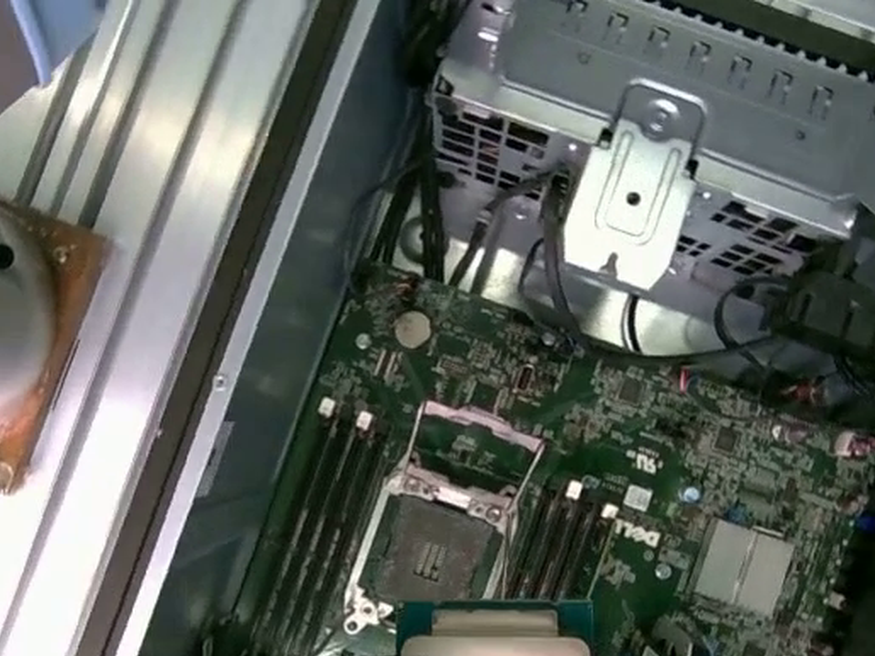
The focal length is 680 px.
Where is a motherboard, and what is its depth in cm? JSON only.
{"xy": [476, 454], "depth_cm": 36.5}
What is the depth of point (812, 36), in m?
0.290
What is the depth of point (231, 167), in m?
0.392
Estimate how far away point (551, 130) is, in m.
0.292
